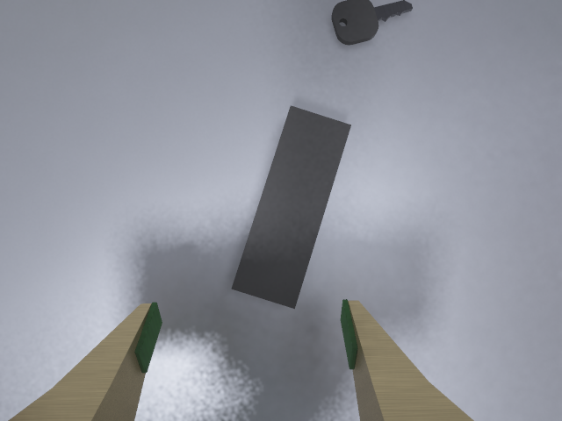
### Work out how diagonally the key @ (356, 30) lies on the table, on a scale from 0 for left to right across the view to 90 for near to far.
15 degrees

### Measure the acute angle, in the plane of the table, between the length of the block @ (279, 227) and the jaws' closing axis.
72 degrees

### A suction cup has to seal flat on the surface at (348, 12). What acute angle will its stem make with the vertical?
0 degrees

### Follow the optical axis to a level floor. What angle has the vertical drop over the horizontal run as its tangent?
85 degrees

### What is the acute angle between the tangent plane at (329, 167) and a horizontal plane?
0 degrees

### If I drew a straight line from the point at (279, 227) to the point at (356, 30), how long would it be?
10.5cm

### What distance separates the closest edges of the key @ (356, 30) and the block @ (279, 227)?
4.5cm

